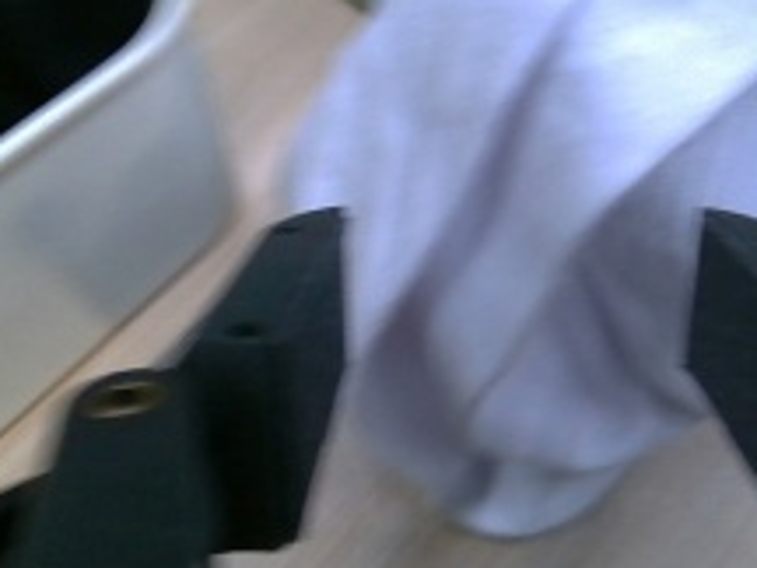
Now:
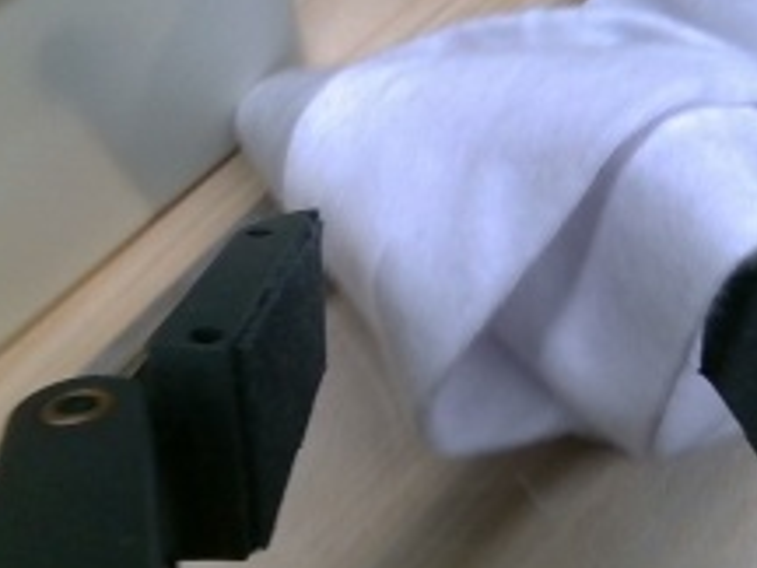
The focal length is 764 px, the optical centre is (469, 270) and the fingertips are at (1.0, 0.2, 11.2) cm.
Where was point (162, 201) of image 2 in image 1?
[119, 318]
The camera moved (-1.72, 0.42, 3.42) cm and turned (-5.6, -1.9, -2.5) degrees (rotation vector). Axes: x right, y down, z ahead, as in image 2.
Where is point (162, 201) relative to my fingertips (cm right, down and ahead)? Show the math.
Same point in image 1: (119, 318)
Lens distortion: small
Corrected for the turn = (119, 318) rotated by (5.6, 1.9, 2.5) degrees = (149, 229)
Parallax in y = 229 − 201 = 28 px
Pixels from centre = 229 − 270 = -41 px
Depth = (focal length × move down − pixels from centre × move ahead) ÷ parallax = (764 × 0.42 − (-41) × 3.42) ÷ 28 = (320.88 − (-140.22)) ÷ 28 = 461.1 ÷ 28 = 16.5 cm
Right of the camera = (x − centre x) × depth ÷ focal length = (162 − 469) × 16.5 ÷ 764 = -6.6 cm
Down from the camera = (y − centre y) × depth ÷ focal length = (201 − 270) × 16.5 ÷ 764 = -1.5 cm
From the fingertips = (right, down, depth) − fingertips = (-6.6, -1.5, 16.5) − (1.0, 0.2, 11.2) = (-7.6, -1.7, 5.3) cm
If I closed now, would that point be between the fingertips? no
